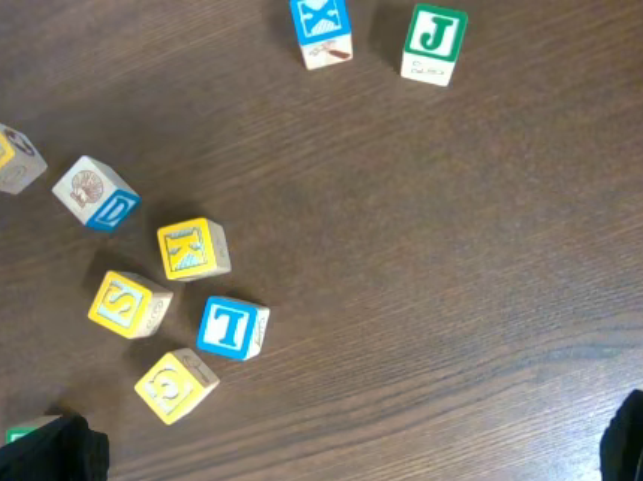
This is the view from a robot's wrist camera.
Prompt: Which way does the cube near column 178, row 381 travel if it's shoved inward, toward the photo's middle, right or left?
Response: right

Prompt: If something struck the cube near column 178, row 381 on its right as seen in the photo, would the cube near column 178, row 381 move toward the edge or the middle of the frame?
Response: the edge

